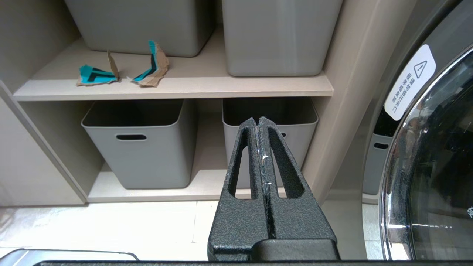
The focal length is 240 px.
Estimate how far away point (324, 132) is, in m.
0.609
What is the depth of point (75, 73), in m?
0.593
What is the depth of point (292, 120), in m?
0.808
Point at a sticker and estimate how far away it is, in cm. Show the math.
Location: (419, 69)
Opposite edges: (387, 113), (431, 53)
Size in the image = sqrt((431 - 387)^2 + (113 - 53)^2) = 74 px
Physical size ≈ 9.8 cm
Depth = focal length * physical size / size in the image = 240 * 9.8 / 74 = 31.8 cm
